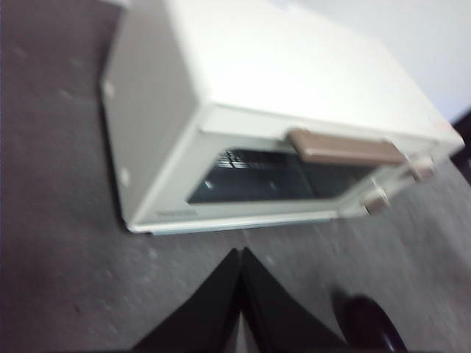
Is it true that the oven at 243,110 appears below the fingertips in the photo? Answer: no
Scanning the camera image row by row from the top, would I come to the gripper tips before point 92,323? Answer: yes
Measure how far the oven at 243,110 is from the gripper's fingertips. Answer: roughly 12.5 cm
